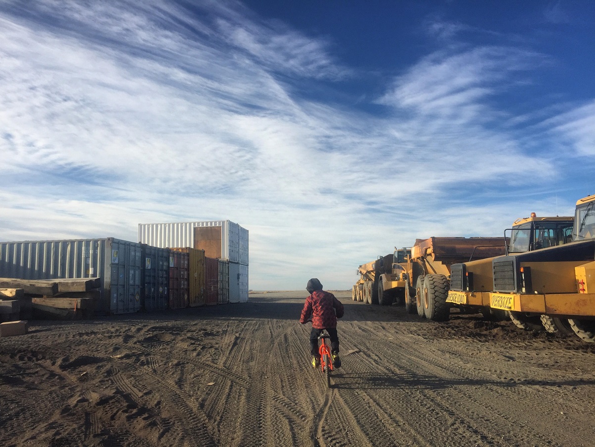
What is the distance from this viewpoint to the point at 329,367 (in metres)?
6.16

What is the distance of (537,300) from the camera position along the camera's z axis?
7.60 meters

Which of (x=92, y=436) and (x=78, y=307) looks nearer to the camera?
(x=92, y=436)

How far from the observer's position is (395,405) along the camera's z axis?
5.13 meters

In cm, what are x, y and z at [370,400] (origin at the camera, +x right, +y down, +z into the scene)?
(84, 206, 535)

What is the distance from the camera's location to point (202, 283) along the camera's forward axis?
25574 mm

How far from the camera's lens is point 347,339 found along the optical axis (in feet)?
34.0

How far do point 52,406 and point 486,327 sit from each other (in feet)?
34.3

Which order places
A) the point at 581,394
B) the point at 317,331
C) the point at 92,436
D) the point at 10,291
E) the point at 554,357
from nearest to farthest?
the point at 92,436 → the point at 581,394 → the point at 317,331 → the point at 554,357 → the point at 10,291

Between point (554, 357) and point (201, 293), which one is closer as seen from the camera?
point (554, 357)

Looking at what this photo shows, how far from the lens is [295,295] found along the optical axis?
172 ft

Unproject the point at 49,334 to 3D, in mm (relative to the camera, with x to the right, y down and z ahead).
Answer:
(-5645, 2536, 10512)

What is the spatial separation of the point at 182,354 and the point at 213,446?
4782 millimetres

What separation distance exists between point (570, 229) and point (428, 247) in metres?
4.99

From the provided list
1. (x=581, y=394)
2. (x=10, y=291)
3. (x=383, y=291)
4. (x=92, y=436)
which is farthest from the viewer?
(x=383, y=291)

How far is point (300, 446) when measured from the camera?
397 centimetres

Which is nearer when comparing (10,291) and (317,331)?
(317,331)

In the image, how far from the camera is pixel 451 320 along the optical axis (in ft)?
46.3

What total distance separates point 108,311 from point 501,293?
1321 cm

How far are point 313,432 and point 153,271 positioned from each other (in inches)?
682

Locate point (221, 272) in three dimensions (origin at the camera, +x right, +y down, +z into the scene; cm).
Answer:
(-479, 309, 2901)

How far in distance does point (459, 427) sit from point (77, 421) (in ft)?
12.2

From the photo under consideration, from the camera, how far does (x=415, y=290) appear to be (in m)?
17.2
